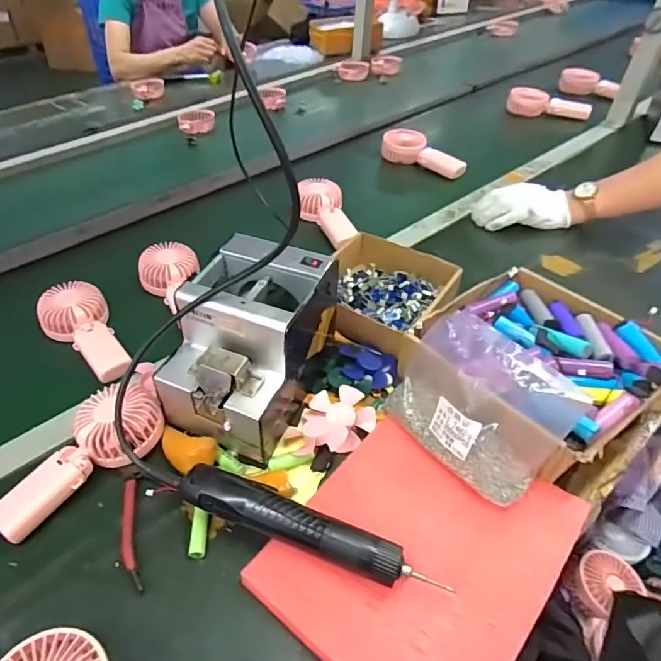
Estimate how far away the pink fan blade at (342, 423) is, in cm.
52.5
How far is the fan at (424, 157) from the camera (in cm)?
98.2
